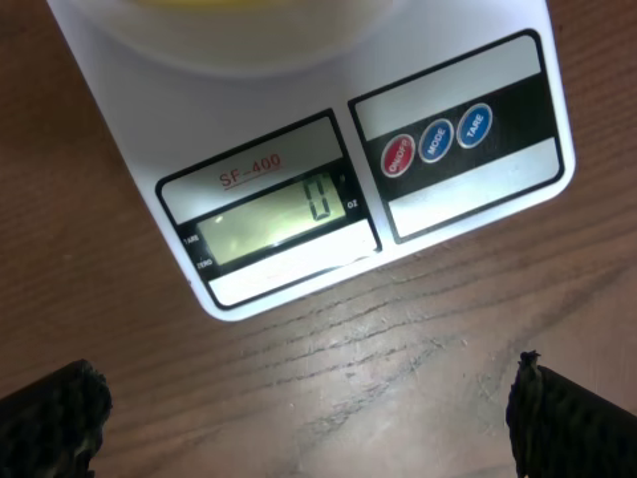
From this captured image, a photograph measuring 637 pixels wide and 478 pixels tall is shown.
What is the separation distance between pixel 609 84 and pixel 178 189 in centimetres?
17.1

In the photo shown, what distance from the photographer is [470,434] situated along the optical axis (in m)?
0.201

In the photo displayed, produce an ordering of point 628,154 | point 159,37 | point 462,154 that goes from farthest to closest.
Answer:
point 628,154 > point 462,154 > point 159,37

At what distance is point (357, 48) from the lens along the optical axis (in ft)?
0.465

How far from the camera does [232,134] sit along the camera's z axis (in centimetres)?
14.7

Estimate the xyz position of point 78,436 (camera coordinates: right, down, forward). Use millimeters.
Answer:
(-50, 41, 87)

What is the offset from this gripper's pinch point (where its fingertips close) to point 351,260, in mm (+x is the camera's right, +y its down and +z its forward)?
(15, -25, 70)

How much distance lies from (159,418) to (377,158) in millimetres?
150

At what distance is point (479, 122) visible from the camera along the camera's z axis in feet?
0.500

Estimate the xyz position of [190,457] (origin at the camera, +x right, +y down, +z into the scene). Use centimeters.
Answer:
(-6.0, 10.2, 19.9)

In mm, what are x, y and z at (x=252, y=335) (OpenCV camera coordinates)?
(-29, 42, 187)

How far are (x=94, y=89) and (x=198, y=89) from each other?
34mm

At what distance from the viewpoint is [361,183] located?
0.513 feet

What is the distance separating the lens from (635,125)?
0.174 meters

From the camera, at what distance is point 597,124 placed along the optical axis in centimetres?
17.3

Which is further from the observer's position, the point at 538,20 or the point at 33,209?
the point at 33,209

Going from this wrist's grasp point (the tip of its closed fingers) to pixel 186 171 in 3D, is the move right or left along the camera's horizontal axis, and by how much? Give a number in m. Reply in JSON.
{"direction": "left", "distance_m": 0.044}

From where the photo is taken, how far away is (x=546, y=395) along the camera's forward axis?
87 mm

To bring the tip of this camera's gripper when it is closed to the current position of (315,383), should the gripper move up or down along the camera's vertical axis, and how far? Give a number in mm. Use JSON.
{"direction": "down", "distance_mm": 31}

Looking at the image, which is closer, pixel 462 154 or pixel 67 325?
pixel 462 154

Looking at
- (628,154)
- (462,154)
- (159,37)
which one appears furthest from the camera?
(628,154)

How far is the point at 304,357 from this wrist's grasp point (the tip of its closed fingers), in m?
0.097

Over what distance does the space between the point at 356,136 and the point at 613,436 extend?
111 mm

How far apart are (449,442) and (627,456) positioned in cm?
15.0

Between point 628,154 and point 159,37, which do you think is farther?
point 628,154

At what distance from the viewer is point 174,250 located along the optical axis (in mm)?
158

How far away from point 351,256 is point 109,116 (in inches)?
3.87
